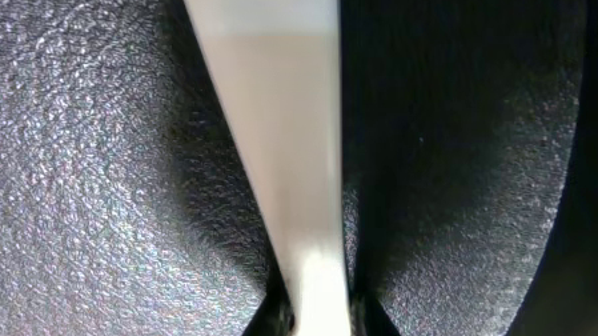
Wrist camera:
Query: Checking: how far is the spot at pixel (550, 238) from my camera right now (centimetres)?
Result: Around 8.3 centimetres
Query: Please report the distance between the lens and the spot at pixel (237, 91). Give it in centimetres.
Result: Around 7.0 centimetres
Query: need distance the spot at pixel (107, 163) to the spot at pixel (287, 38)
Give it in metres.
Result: Around 0.039 metres
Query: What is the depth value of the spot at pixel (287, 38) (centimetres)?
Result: Around 6.6 centimetres
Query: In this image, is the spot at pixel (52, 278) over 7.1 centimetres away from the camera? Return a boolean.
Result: True
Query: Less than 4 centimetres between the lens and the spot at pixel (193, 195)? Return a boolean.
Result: False
